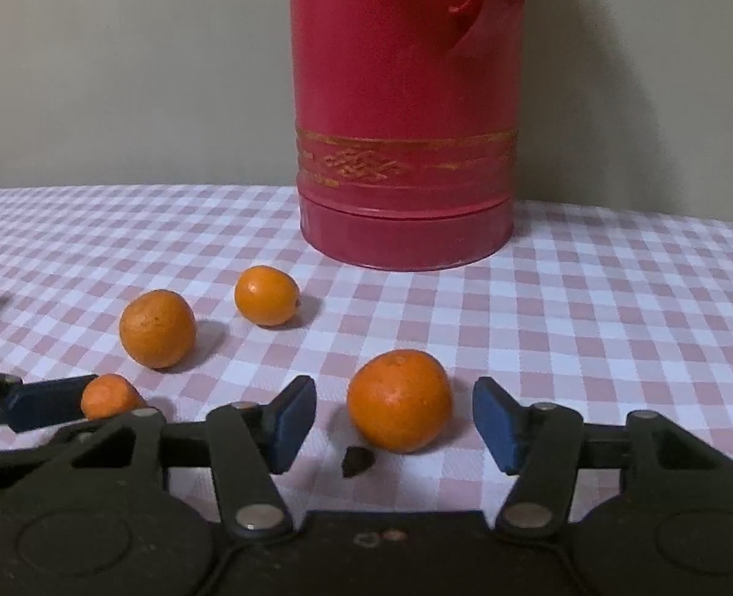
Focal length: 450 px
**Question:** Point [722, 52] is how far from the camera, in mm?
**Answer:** It's roughly 253 millimeters from the lens.

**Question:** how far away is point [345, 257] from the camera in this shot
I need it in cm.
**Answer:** Its depth is about 27.6 centimeters.

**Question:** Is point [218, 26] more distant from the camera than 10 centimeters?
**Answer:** Yes

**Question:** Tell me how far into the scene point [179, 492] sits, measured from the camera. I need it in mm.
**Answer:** Roughly 139 millimeters from the viewpoint.

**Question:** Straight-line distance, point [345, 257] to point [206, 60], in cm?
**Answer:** Estimated: 26.8 centimeters.

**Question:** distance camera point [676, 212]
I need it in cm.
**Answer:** It's roughly 34.4 centimeters from the lens.

